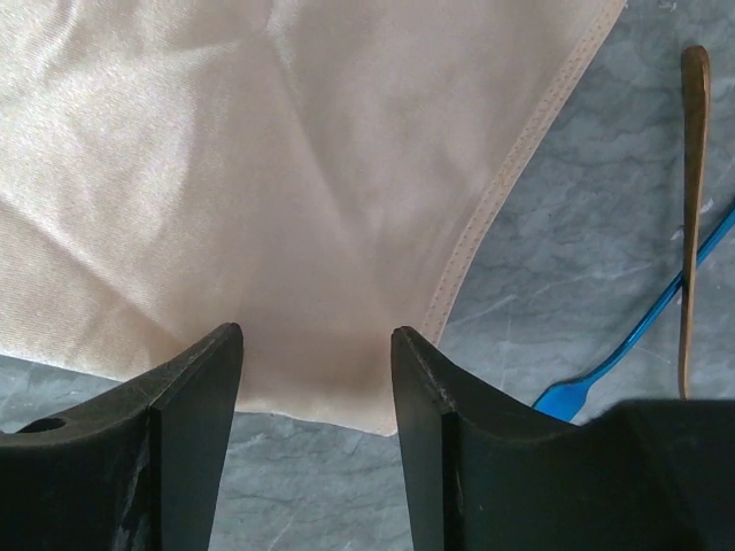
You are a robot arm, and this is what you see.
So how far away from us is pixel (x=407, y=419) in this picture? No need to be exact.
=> 0.11 m
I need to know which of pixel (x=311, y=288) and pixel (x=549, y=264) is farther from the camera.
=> Pixel (x=549, y=264)
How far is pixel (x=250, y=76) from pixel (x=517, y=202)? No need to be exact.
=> 0.10 m
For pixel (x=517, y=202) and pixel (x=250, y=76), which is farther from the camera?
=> Pixel (x=517, y=202)
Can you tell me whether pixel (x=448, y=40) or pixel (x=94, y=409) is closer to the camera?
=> Pixel (x=94, y=409)
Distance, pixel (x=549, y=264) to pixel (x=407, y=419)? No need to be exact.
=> 0.10 m
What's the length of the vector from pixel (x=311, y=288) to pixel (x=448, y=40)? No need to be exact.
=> 0.08 m
